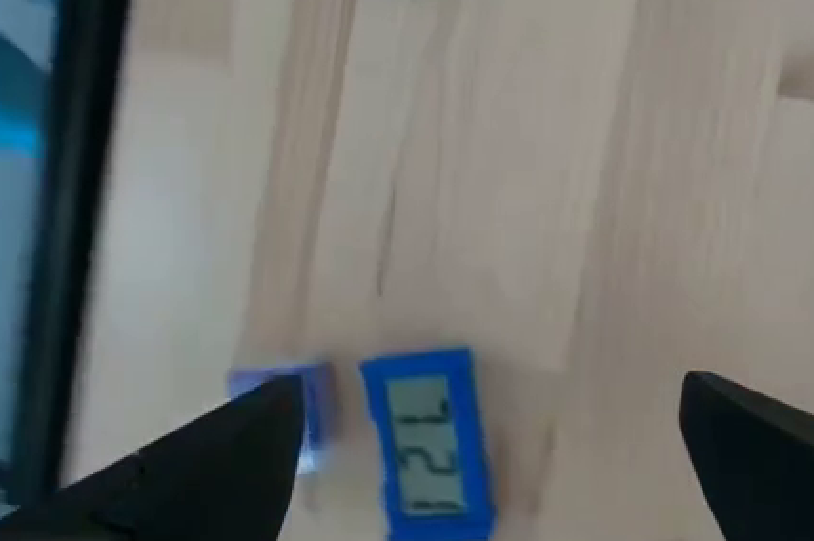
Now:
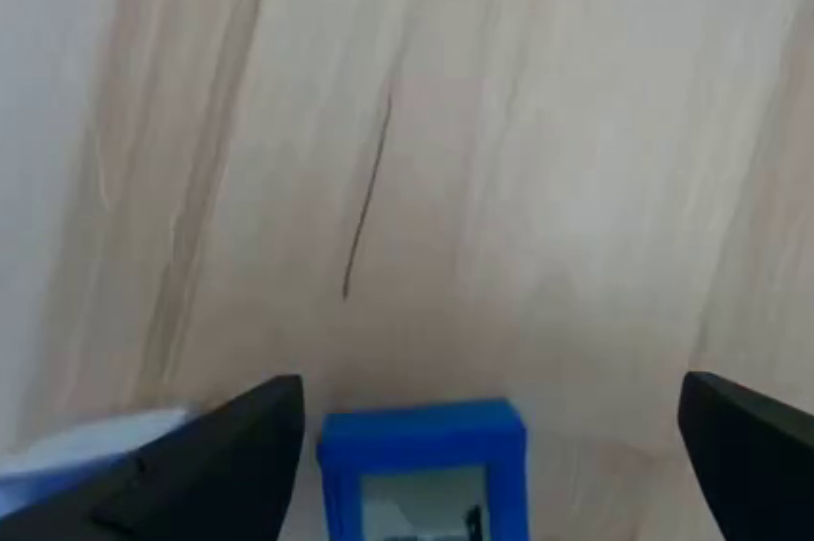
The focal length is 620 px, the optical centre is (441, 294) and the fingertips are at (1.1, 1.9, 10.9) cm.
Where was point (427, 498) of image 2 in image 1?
[420, 394]
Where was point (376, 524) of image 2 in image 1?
[396, 408]
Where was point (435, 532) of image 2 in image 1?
[425, 413]
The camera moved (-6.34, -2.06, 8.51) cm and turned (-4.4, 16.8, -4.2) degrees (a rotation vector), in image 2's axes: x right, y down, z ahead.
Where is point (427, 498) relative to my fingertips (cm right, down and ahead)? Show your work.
Same point in image 1: (420, 394)
Lens distortion: small
Corrected for the turn = (420, 394) rotated by (4.4, -16.8, 4.2) degrees = (226, 341)
Disparity in x = 226 - 427 = -201 px
Pixels from centre = 226 - 441 = -215 px
Depth = (focal length × move right - pixels from centre × move ahead) / disparity = (620 × (-6.34) - (-215) × 8.51) / (-201) = (-3930.8 - (-1829.65)) / (-201) = -2101.15 / (-201) = 10.5 cm
Right of the camera = (x - centre x) × depth / focal length = (427 - 441) × 10.5 / 620 = -0.2 cm
Down from the camera = (y - centre y) × depth / focal length = (498 - 294) × 10.5 / 620 = 3.5 cm
From the fingertips = (right, down, depth) - fingertips = (-0.2, 3.5, 10.5) - (1.1, 1.9, 10.9) = (-1.3, 1.6, -0.4) cm
Would closing now pinch that exact spot? maybe
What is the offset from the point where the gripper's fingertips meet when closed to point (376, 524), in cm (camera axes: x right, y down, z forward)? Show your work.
Same point in image 1: (396, 408)
Lens distortion: small
Corrected for the turn = (396, 408) rotated by (4.4, -16.8, 4.2) degrees = (198, 354)
Disparity in x = 198 - 376 = -178 px
Pixels from centre = 198 - 441 = -243 px
Depth = (focal length × move right - pixels from centre × move ahead) / disparity = (620 × (-6.34) - (-243) × 8.51) / (-178) = (-3930.8 - (-2067.93)) / (-178) = -1862.87 / (-178) = 10.5 cm
Right of the camera = (x - centre x) × depth / focal length = (376 - 441) × 10.5 / 620 = -1.1 cm
Down from the camera = (y - centre y) × depth / focal length = (524 - 294) × 10.5 / 620 = 3.9 cm
From the fingertips = (right, down, depth) - fingertips = (-1.1, 3.9, 10.5) - (1.1, 1.9, 10.9) = (-2.2, 2.0, -0.4) cm
Would closing now pinch that exact spot? maybe
